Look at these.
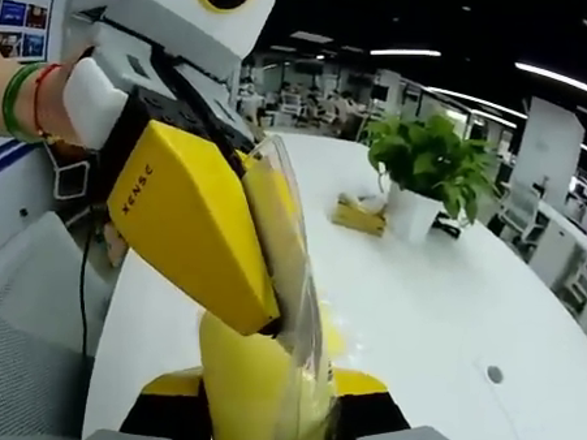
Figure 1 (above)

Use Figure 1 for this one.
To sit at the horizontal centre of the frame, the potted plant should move left.
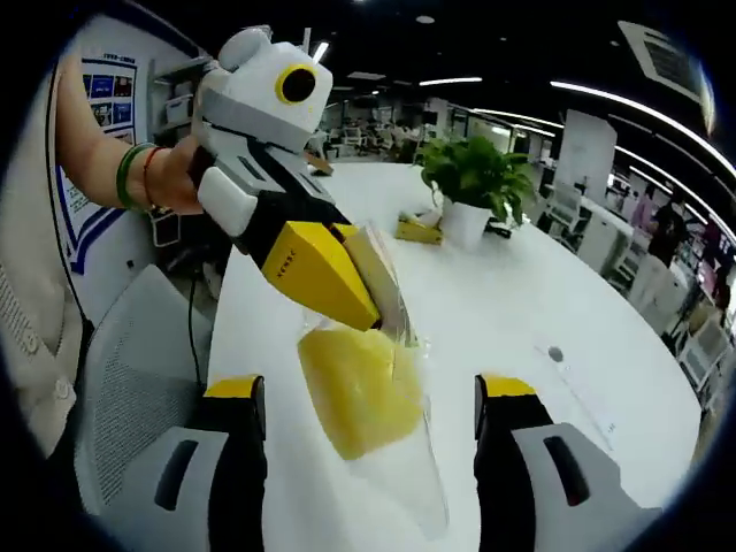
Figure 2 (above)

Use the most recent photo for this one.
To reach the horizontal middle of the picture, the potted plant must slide left.
